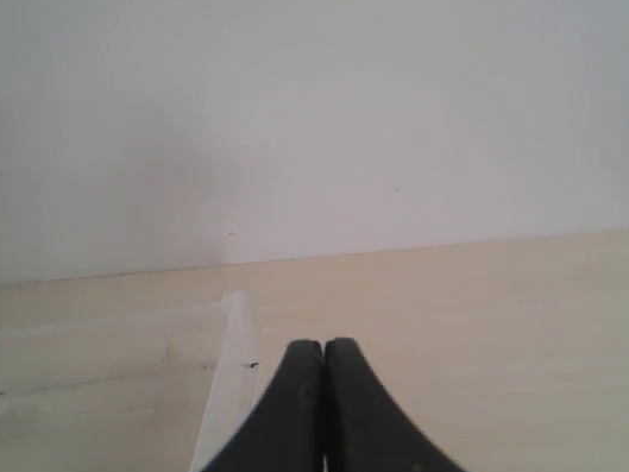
At what distance from the camera does the spot at pixel [441, 134] appear? Reply in plain English.
=> It's roughly 644 mm from the lens.
I want to know how far the spot at pixel [401, 290] is from the camera. Reply in plain English.
=> The spot at pixel [401, 290] sits about 625 mm away.
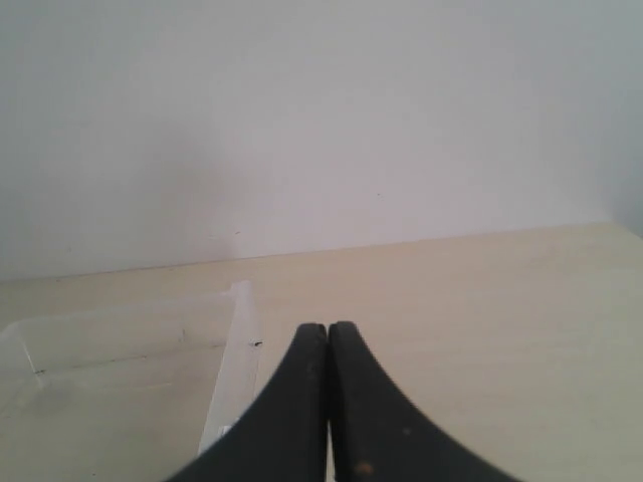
At what distance from the camera does the spot at pixel [88, 221] appear? Reply in plain English.
=> It's roughly 691 mm from the lens.
I want to know how far the spot at pixel [546, 40] is from the camera. Reply in plain English.
=> The spot at pixel [546, 40] sits about 588 mm away.
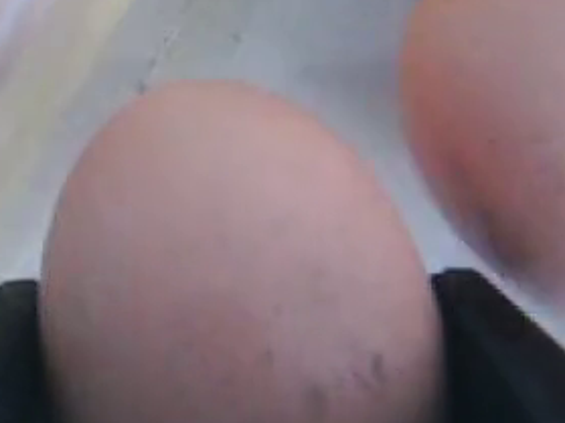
At what distance from the camera does the spot at pixel [399, 347] appear? Reply in plain English.
=> It's roughly 99 mm from the lens.
I want to know how far the spot at pixel [262, 162] is from the camera. Reply in plain English.
=> The spot at pixel [262, 162] sits about 103 mm away.
